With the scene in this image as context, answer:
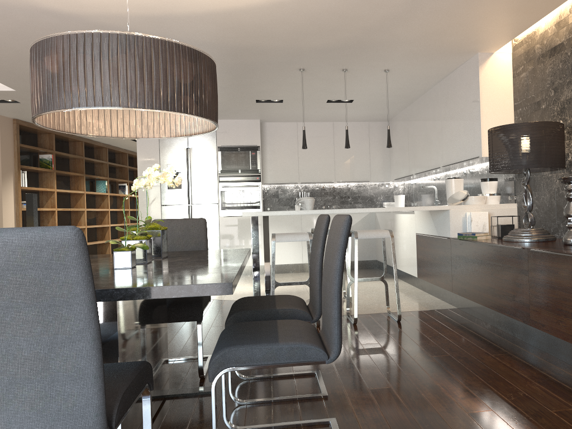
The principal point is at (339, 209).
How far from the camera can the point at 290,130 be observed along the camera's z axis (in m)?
8.24

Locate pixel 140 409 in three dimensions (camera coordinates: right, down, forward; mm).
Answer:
(-874, 875, 2149)

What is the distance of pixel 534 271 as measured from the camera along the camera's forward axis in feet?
10.8

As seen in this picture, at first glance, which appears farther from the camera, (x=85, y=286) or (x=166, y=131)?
(x=166, y=131)

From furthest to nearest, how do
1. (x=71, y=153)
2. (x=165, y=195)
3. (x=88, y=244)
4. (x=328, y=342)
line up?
(x=88, y=244) → (x=71, y=153) → (x=165, y=195) → (x=328, y=342)

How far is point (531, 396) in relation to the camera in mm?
2515

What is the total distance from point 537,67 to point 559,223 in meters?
1.43

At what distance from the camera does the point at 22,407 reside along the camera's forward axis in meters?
1.23

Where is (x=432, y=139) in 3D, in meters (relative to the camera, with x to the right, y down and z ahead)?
(1.18, -0.90, 6.28)

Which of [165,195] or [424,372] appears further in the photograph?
[165,195]

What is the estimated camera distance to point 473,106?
500cm

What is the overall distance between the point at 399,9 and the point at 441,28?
585 millimetres

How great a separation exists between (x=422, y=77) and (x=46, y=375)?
17.0 feet

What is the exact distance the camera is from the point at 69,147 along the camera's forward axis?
9.11 metres

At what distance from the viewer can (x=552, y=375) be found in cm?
281

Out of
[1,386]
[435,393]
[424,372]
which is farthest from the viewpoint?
[424,372]

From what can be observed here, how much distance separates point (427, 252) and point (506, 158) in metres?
1.87

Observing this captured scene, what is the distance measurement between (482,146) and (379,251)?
3.46 meters

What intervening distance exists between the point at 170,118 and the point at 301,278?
17.3 feet

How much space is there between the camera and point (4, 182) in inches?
276

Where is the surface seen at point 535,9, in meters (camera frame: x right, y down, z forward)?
(1.53, -1.56, 3.83)

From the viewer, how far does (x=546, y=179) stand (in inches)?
172

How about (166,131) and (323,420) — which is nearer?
(323,420)
